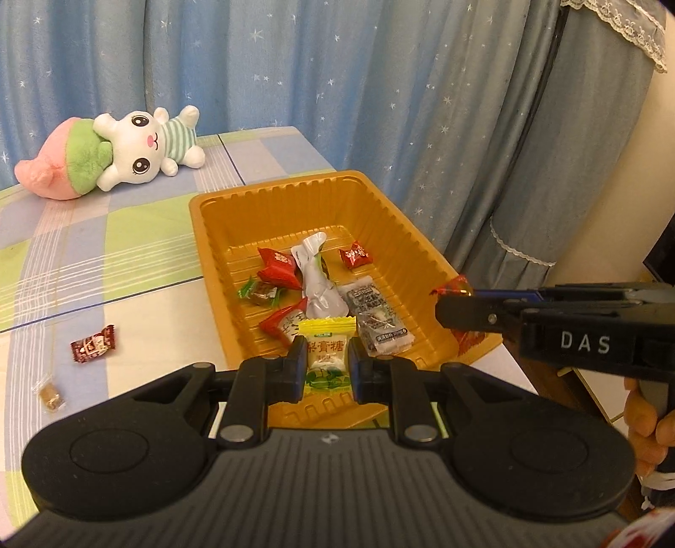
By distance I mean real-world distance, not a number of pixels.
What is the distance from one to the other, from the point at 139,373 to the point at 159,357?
2.6 centimetres

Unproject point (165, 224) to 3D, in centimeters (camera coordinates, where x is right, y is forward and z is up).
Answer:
(-22.0, 37.9, 5.8)

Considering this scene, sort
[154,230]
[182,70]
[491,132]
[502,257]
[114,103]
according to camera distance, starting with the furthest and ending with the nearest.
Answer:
[502,257] → [491,132] → [182,70] → [114,103] → [154,230]

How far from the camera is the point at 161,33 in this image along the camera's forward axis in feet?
1.419

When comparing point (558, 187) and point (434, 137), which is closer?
point (558, 187)

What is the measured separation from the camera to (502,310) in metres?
0.136

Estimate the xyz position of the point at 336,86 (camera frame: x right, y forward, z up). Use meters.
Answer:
(0.017, 0.751, 0.487)

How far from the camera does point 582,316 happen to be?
0.084 m

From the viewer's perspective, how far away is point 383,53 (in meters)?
0.685

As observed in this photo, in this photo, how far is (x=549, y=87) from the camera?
2.447 ft

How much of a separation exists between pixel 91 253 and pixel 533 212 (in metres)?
1.262

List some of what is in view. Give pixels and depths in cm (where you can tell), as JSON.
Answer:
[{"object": "checked tablecloth", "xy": [85, 235], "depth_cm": 34.3}, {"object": "orange plastic tray", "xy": [220, 249]}, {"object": "small brown clear-wrapped candy", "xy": [50, 389]}, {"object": "silver packet", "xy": [319, 278], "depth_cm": 30.9}, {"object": "dark red candy", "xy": [94, 344], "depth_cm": 23.0}, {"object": "plush rabbit toy", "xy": [126, 152], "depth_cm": 38.8}]

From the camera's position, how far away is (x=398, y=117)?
2.564 ft

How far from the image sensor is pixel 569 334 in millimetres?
88

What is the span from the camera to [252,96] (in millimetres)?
626

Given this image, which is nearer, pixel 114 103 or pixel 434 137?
pixel 114 103

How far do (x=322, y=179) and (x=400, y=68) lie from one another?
553mm

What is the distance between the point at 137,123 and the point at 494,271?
4.273 feet
